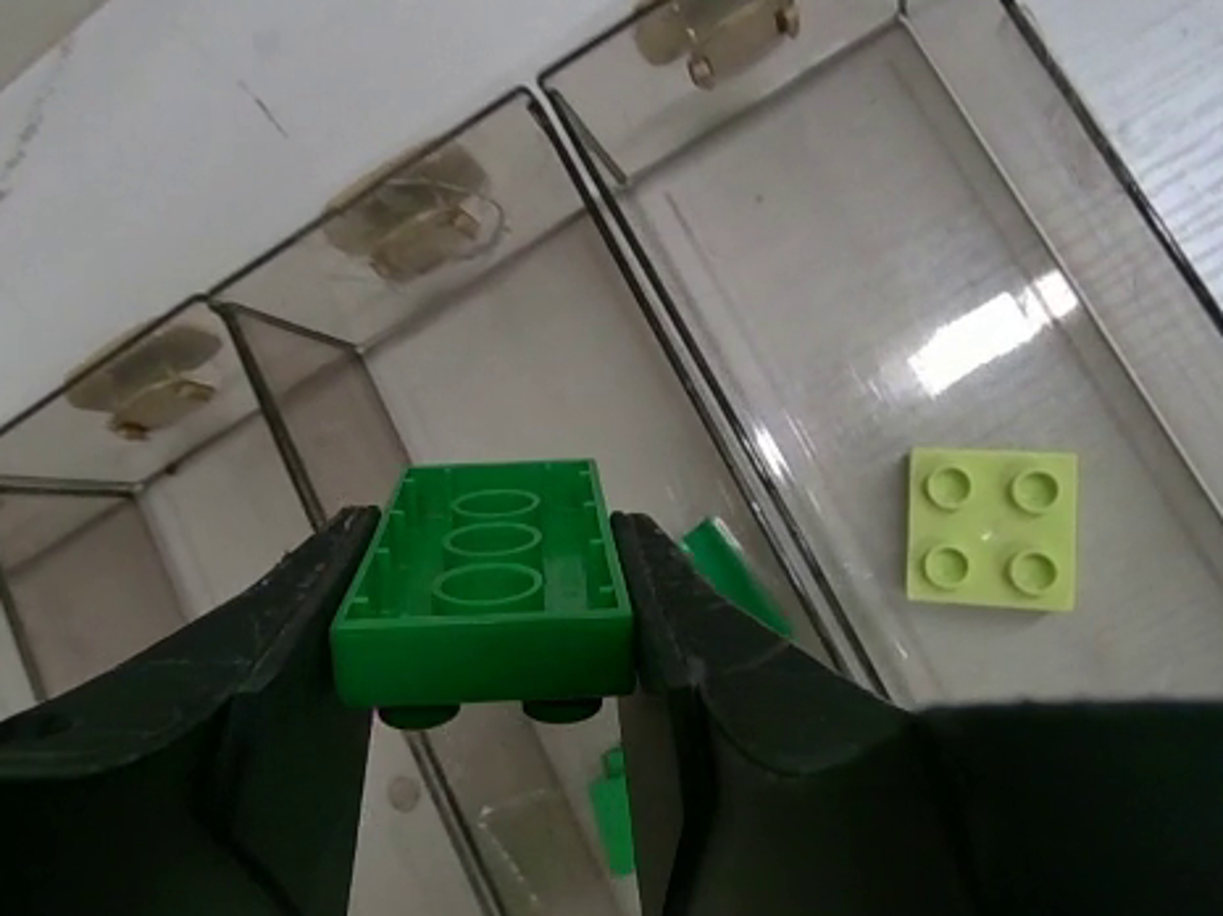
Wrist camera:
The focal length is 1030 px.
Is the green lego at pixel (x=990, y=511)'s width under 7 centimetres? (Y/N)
Y.

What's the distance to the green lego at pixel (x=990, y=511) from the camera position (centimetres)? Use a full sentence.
By my estimate, the green lego at pixel (x=990, y=511) is 20.5 centimetres from the camera.

